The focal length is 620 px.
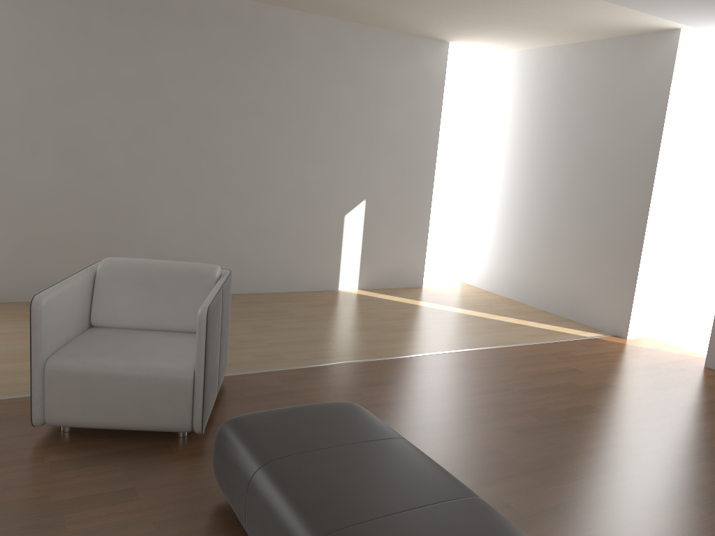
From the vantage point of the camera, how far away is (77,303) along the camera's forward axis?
10.1 feet

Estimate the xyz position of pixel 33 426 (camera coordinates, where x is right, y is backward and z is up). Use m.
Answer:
(-1.45, -2.77, -0.71)

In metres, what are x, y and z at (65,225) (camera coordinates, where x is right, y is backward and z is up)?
(-2.34, -4.95, 0.34)

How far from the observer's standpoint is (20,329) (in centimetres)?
424

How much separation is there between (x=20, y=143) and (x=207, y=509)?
357cm

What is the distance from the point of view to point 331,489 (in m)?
1.94

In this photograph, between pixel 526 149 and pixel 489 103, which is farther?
pixel 489 103

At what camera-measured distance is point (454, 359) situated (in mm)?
4446

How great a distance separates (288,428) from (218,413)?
3.30 feet

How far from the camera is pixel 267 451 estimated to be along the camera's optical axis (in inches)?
85.1

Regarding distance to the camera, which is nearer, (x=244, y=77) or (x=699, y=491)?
(x=699, y=491)

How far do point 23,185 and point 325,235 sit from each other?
2.65 meters

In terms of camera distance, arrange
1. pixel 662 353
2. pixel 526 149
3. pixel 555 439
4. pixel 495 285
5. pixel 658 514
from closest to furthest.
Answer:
pixel 658 514, pixel 555 439, pixel 662 353, pixel 526 149, pixel 495 285

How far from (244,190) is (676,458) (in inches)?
157

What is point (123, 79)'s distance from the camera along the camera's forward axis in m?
4.95

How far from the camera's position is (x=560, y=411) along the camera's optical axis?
365 centimetres

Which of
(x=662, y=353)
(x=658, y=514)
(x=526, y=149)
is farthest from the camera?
(x=526, y=149)

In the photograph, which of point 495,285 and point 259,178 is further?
point 495,285

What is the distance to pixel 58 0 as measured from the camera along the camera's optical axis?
462 cm

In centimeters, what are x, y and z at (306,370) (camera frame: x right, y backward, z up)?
(-33, -394, -66)

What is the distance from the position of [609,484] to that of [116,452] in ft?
7.31

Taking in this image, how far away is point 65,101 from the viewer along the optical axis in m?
4.78

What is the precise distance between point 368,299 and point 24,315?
2.96 m
